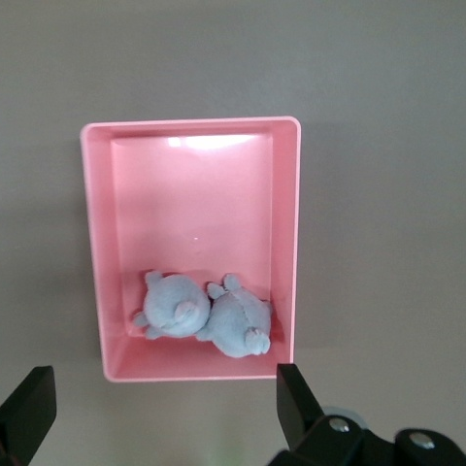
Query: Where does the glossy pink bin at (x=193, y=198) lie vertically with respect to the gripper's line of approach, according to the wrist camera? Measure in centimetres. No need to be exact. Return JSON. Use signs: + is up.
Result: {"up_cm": 7}
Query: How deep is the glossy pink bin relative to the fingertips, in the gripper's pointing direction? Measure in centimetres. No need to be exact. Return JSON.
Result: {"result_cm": 37}
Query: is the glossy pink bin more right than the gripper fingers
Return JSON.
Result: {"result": true}
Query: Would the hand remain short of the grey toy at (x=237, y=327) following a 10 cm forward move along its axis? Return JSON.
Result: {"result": true}
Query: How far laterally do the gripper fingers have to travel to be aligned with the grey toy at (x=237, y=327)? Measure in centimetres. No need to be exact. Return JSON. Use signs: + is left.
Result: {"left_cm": -8}
